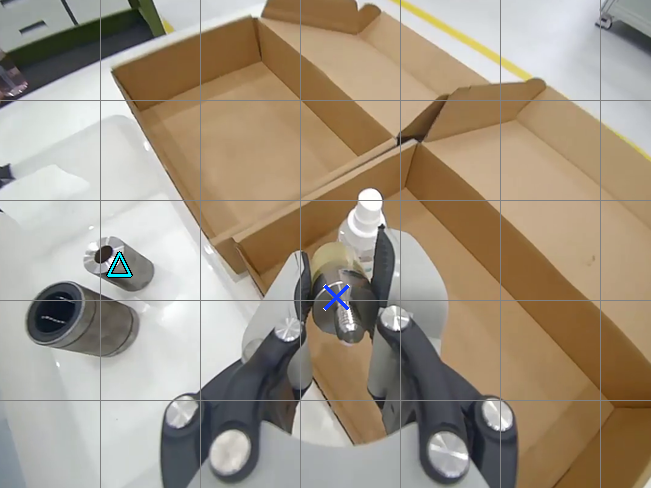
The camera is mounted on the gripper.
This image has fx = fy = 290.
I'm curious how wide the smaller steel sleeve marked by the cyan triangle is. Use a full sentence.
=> The breadth of the smaller steel sleeve marked by the cyan triangle is about 3.8cm.
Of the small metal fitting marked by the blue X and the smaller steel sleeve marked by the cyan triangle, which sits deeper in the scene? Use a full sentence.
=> Comparing the smaller steel sleeve marked by the cyan triangle and the small metal fitting marked by the blue X, the more distant object is the smaller steel sleeve.
